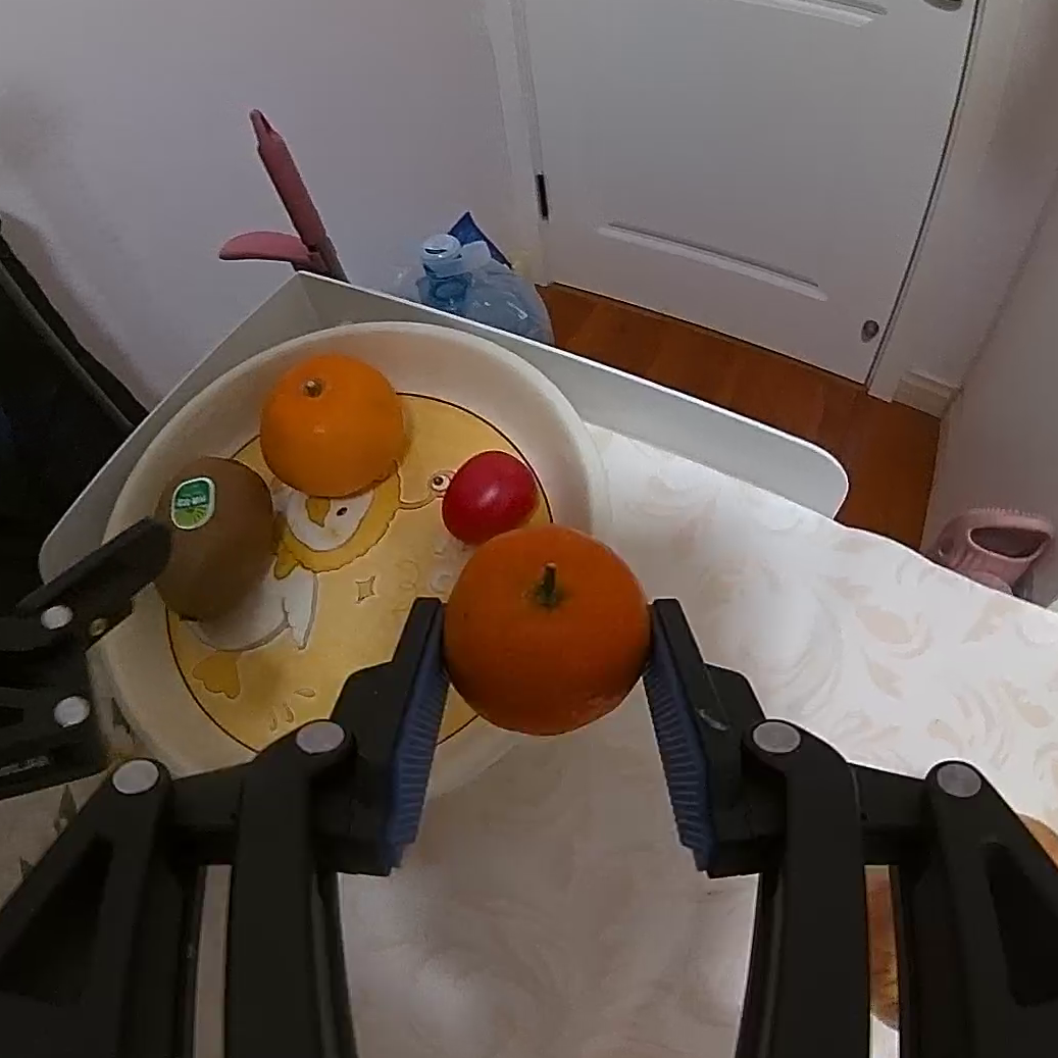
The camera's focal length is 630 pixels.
Counting items across the picture from one side, which side, left or right, should you count from for the large orange at [548, 632] to be counted before the small orange fruit at [333, 420]? right
If the photo were rotated 180 degrees, which side of the small orange fruit at [333, 420] would the large orange at [548, 632] be on, left or right? left
Would shifting the red fruit at [491, 498] a little to the left in the picture bring it closer to the kiwi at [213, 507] there? yes
Which side should I shove the kiwi from, left or right, so it slides out of the frame across the more distant side edge? left
